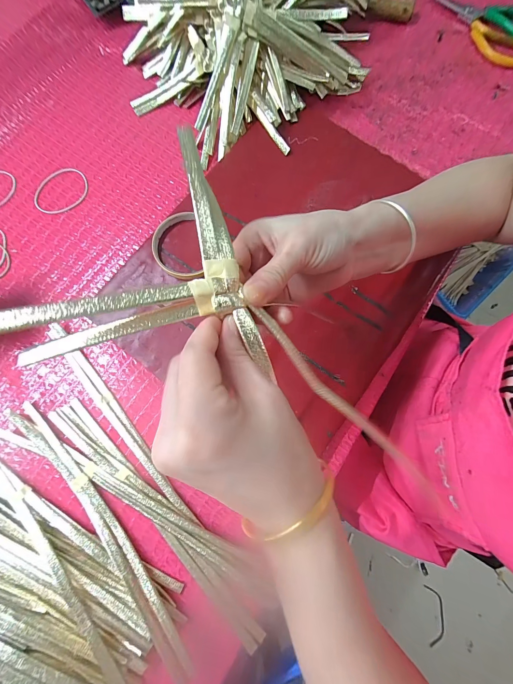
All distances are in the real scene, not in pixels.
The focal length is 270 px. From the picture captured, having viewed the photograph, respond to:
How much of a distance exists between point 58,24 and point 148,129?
20.6cm

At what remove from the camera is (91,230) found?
35.2 cm

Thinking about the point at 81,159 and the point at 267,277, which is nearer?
the point at 267,277

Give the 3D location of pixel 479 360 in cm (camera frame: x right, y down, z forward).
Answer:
(18.0, 1.5, 21.8)

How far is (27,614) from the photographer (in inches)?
9.85

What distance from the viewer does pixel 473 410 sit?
0.677 ft

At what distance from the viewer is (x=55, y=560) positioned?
0.262 meters

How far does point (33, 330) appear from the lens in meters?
0.326

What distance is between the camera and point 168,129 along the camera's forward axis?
385 mm

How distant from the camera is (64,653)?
24.0 cm

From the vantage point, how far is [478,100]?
1.278ft

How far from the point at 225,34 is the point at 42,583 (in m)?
0.626

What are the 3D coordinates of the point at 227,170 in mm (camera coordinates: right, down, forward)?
(-37, -221, 346)

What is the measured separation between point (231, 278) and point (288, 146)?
0.304 metres

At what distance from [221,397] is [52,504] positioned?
11.90 inches

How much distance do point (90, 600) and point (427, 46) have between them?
2.688 ft

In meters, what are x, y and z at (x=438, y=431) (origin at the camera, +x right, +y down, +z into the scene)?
(0.175, 0.086, 0.260)

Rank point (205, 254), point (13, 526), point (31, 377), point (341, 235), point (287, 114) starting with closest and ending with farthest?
point (205, 254), point (341, 235), point (13, 526), point (31, 377), point (287, 114)

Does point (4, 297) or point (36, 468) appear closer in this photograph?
point (36, 468)

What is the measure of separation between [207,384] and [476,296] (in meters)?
1.176

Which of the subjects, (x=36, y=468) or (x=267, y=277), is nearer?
(x=267, y=277)

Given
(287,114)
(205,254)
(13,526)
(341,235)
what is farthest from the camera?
(287,114)

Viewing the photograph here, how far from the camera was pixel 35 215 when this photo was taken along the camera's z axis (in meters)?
0.356
